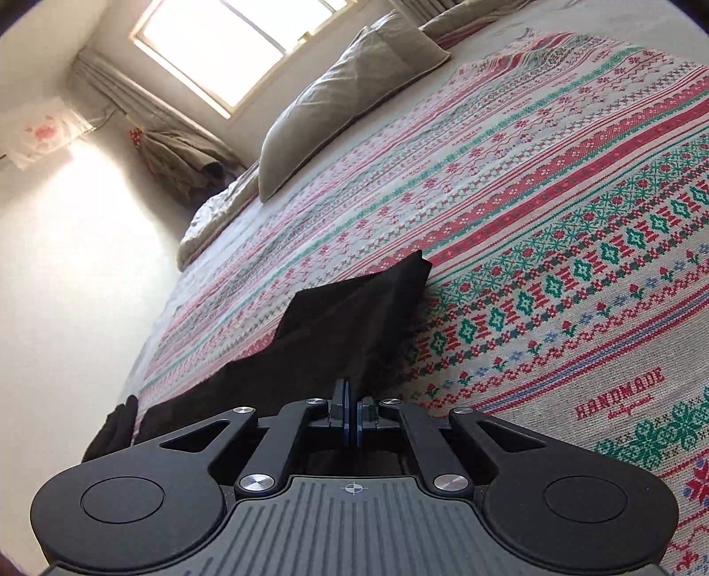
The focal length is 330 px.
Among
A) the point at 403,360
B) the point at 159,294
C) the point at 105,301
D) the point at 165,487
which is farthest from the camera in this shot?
the point at 159,294

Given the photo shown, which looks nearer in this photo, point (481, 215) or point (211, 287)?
point (481, 215)

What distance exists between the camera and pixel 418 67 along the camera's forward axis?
1.811 feet

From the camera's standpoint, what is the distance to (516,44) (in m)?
0.341

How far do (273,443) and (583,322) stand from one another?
0.124 meters

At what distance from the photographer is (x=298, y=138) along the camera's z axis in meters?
0.726

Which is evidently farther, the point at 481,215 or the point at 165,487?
the point at 481,215

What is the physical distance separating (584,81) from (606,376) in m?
0.271

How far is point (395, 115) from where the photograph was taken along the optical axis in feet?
1.623

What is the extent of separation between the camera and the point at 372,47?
0.587m

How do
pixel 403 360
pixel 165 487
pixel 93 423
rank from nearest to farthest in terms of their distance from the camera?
1. pixel 165 487
2. pixel 403 360
3. pixel 93 423

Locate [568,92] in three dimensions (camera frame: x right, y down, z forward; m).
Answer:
(0.187, -0.187, 0.199)

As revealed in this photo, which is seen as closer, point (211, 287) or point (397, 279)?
point (397, 279)

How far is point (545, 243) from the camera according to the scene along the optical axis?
0.149 m

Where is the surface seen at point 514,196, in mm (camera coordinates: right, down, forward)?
(101, -70, 184)

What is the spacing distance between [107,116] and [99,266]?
1328 mm

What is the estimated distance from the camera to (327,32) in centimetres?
157.6

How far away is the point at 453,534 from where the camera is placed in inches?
1.68

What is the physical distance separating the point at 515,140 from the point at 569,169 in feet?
0.241

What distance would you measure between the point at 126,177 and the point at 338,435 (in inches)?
96.72

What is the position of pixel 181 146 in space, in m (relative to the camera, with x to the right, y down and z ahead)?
(-1.181, -1.077, 1.828)

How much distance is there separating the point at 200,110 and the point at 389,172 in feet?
7.600

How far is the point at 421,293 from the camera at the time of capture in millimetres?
180
